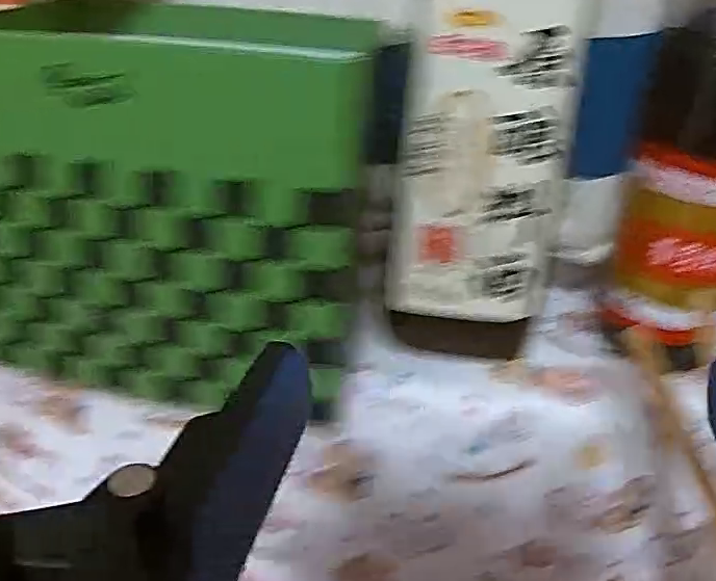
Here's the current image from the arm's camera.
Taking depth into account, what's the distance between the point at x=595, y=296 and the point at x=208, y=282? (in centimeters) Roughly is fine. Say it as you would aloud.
Twenty centimetres.
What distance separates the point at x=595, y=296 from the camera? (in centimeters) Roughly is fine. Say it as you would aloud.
Thirty-one centimetres.
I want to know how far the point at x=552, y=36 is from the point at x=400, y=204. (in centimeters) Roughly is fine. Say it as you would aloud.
Nine centimetres.
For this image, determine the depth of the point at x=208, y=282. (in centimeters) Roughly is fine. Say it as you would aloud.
Twenty-one centimetres.
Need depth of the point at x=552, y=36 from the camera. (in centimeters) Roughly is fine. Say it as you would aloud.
Twenty-one centimetres.
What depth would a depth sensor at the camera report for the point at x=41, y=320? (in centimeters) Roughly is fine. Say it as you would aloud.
Twenty-three centimetres.
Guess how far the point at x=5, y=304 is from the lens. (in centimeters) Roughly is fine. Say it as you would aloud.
Twenty-three centimetres.
